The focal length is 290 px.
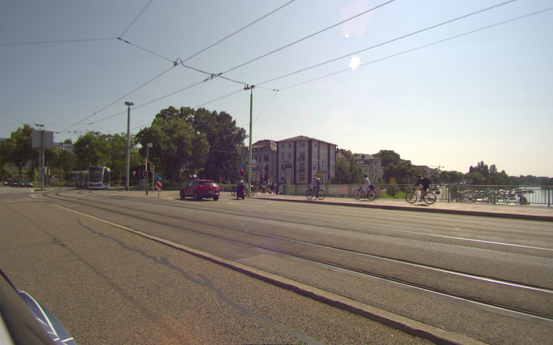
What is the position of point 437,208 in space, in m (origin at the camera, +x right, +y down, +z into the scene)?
(8.22, 1.76, 14.27)

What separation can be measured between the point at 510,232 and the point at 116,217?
41.7 ft

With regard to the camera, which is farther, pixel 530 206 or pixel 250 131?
pixel 250 131

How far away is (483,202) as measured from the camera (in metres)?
17.2

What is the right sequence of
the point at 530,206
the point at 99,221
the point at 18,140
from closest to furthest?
the point at 99,221
the point at 530,206
the point at 18,140

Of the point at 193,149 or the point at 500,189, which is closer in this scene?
the point at 500,189

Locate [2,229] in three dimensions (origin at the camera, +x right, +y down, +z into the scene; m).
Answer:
(-7.82, 1.64, 8.33)

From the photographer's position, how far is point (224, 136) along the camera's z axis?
72.0 m

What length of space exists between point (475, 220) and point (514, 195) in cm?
783

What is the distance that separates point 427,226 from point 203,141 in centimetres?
5012

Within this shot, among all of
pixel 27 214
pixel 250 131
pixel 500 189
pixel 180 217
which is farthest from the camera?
pixel 250 131

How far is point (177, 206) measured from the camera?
14874 millimetres

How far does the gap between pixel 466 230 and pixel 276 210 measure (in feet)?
23.8

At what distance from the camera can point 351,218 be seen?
1011cm

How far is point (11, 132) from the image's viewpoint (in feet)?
225

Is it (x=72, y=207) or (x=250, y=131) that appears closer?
(x=72, y=207)

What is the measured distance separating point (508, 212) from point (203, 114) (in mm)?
74442

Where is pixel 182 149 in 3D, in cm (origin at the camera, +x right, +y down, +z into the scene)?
(-1591, -377, 5084)

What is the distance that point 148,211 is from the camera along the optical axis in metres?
12.6

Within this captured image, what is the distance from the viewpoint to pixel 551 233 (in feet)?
26.4

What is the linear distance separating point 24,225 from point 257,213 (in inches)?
298

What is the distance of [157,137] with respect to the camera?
166ft

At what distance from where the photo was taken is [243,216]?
1084cm
